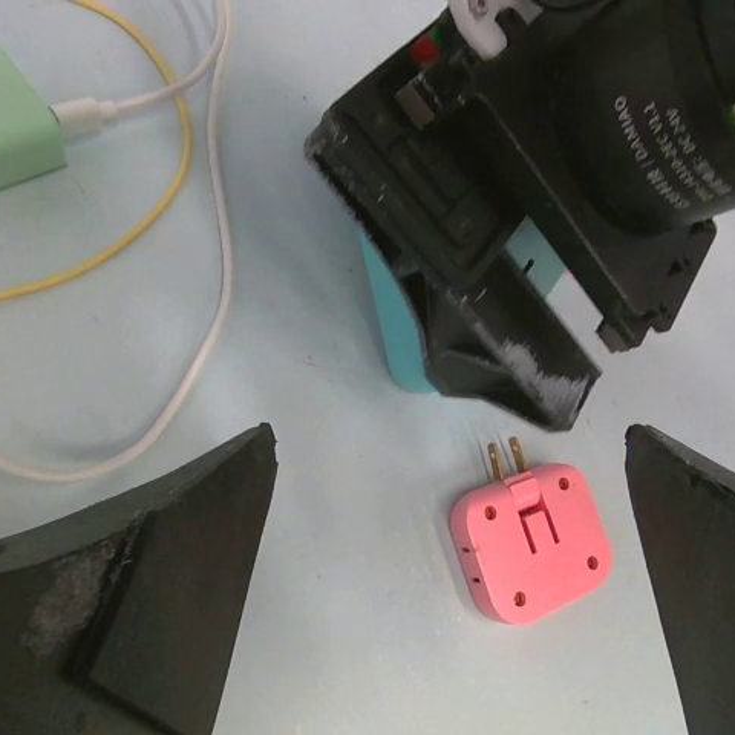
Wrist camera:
> If the green charger at x=9, y=129 tows the pink adapter at x=530, y=536 behind it, which way is the pair heading in the image, left or right?
left
> Rotating the image by a half turn, which half holds the pink adapter at x=530, y=536, left or right?
left
> If a scanner read this picture from top to bottom, which of the pink adapter at x=530, y=536 or the green charger at x=9, y=129 would get scanned last?
the pink adapter
> If the green charger at x=9, y=129 were nudged toward the picture's centre line, which way would it travel, left or right?
right
> Measuring distance in pixels from the image's bottom edge, which of the pink adapter at x=530, y=536 or the green charger at x=9, y=129 is closer?
the pink adapter
